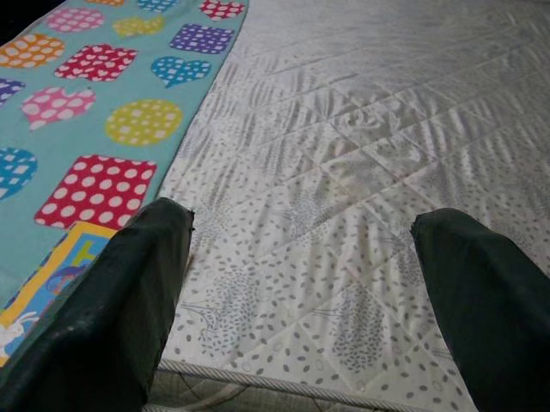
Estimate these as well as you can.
Input: Which one is closer to the lens, the spot at pixel (445, 301) or the spot at pixel (429, 187), in this image?
Output: The spot at pixel (445, 301).
Input: Please give distance of the spot at pixel (424, 51) from the spot at pixel (408, 312).
Output: 71.7 centimetres.
Input: Distance between the spot at pixel (429, 187) and the spot at pixel (459, 105) please
Output: 27.9 centimetres.
Input: Tell me how far into the scene the spot at pixel (135, 184) sits, measured from the camera.
Output: 52.3 centimetres.
Input: Tell me how far into the scene the spot at pixel (459, 105) sits, measured from the camera.
Output: 72.5 centimetres.
Input: Is the distance from the camera to the spot at pixel (424, 51) smaller than the distance from the camera to the spot at pixel (405, 178)?
Output: No.
Input: If I'm looking through this camera, how far away is the spot at pixel (408, 312)?
Output: 42.2 centimetres.
